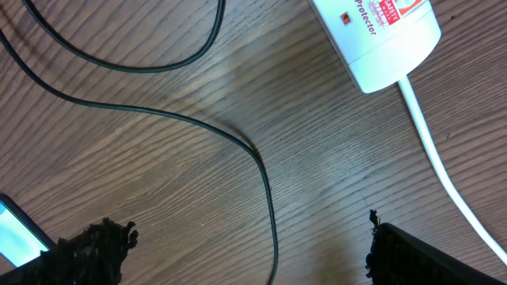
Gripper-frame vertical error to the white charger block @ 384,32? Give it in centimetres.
Shift 6.6 centimetres up.

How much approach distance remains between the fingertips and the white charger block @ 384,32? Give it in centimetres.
The white charger block @ 384,32: 12.1 centimetres.

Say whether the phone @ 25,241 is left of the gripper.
yes

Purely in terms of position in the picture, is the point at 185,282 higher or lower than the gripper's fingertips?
The point at 185,282 is lower in the picture.

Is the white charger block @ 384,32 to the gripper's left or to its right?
right

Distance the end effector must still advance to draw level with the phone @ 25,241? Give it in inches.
About 6.6 inches.

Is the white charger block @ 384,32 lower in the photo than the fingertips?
No.

